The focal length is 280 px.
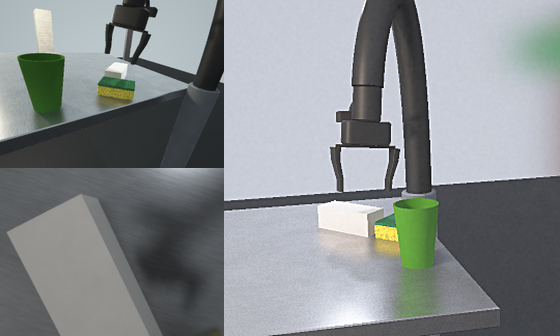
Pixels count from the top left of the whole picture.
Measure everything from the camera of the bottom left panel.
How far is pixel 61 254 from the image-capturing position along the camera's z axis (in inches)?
7.05

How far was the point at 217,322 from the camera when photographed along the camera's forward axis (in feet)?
0.712

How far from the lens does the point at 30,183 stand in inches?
8.91

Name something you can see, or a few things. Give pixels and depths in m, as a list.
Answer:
- block (94,300): 0.180 m

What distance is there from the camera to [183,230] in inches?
8.36

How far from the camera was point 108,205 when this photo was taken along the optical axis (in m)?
0.219

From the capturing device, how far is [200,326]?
0.220 metres

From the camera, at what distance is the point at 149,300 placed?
223 mm

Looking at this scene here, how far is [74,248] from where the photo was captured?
0.177m
